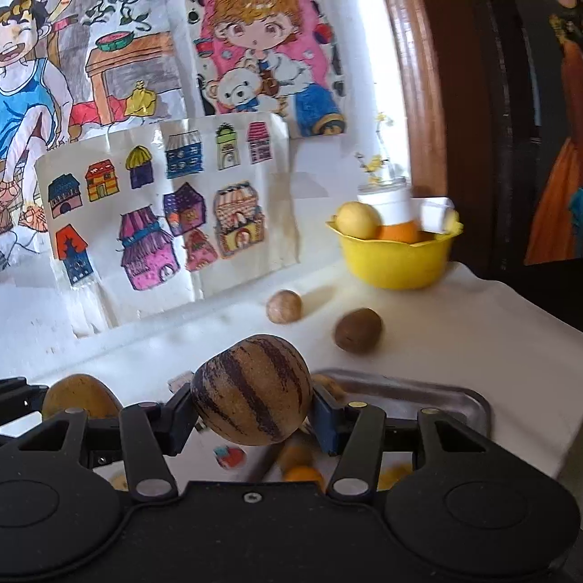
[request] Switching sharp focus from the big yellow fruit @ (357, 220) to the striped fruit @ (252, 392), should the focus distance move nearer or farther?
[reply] nearer
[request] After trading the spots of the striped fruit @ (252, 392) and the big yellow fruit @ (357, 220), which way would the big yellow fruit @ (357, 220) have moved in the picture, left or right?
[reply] left
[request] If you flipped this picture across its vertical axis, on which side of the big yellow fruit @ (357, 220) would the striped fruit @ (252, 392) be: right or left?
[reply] right
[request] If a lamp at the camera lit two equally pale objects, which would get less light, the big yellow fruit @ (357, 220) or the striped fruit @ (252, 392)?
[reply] the big yellow fruit
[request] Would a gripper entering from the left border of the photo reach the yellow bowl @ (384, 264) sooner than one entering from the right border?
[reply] no
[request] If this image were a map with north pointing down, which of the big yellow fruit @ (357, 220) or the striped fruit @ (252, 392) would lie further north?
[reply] the striped fruit
